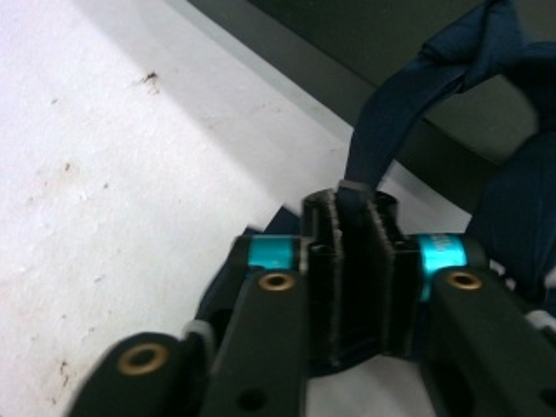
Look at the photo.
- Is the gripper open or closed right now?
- Nearly closed, on dark blue fabric
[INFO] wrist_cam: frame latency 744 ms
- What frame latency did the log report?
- 744 ms
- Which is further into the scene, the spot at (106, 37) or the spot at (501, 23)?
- The spot at (106, 37), it's more distant.
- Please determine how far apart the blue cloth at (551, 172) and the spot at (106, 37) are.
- Roughly 7.4 in in a straight line.
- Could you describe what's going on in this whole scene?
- A black gripper with teal bands and brass-coloured rings reaches in from the bottom of the view, with dark blue fabric caught between its fingers. The fabric trails up and to the right in a twisted strip. Behind it are a white surface with a few dark specks and a dark greenish-grey area.
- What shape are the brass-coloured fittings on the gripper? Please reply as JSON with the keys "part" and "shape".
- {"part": "brass-coloured fittings", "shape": "round ring"}
